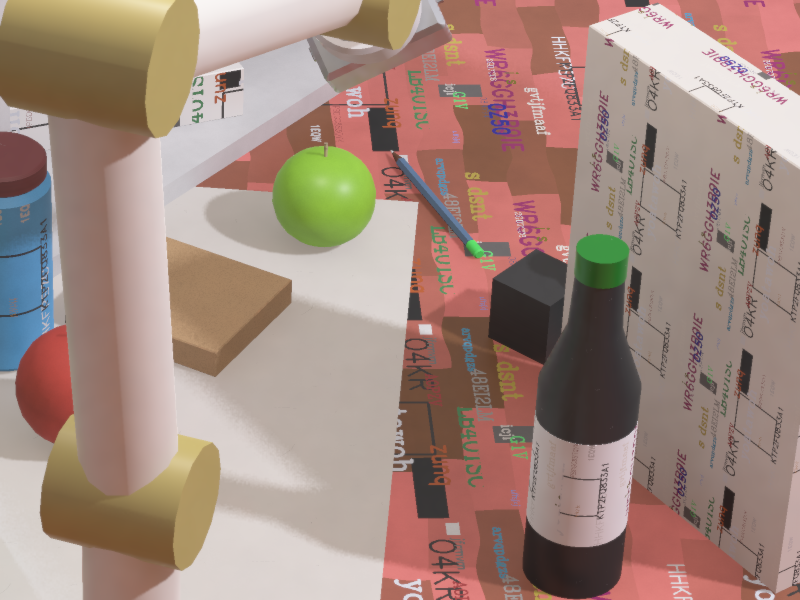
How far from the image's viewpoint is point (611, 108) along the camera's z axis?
1.95 m

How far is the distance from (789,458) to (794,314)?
9.6cm

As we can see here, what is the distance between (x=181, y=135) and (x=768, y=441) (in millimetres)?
586

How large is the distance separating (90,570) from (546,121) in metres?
0.75

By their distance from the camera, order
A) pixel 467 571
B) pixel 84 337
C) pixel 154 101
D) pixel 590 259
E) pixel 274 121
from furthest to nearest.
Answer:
1. pixel 274 121
2. pixel 467 571
3. pixel 590 259
4. pixel 84 337
5. pixel 154 101

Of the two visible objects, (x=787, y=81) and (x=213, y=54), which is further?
(x=787, y=81)

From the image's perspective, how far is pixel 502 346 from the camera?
216.4 cm

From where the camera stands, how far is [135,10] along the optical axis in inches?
59.72

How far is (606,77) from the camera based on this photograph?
194.4 centimetres

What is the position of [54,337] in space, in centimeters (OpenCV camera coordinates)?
(-21.3, 2.3, 202.6)

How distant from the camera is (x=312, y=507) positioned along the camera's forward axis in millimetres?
2014

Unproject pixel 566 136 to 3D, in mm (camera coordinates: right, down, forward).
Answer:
(121, -119, 2385)

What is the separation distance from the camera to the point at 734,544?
1.98 metres

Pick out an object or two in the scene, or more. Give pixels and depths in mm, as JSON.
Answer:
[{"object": "block", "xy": [529, 305], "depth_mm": 2134}]

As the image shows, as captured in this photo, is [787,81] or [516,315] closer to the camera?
[516,315]

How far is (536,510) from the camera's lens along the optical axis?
193.4 centimetres

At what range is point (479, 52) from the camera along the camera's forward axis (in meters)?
2.48

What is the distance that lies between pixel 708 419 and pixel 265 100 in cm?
54.2
